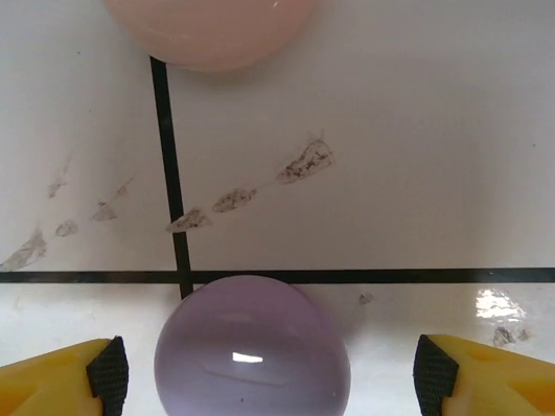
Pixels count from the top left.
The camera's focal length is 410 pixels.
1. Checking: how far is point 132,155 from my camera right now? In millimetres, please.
Approximately 105 millimetres
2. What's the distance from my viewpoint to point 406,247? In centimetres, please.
Approximately 10.3 centimetres
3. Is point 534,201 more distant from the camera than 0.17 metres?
No
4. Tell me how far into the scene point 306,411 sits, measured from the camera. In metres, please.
Approximately 0.095 metres
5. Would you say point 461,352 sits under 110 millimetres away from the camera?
Yes
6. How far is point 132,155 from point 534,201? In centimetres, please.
Approximately 9.8 centimetres
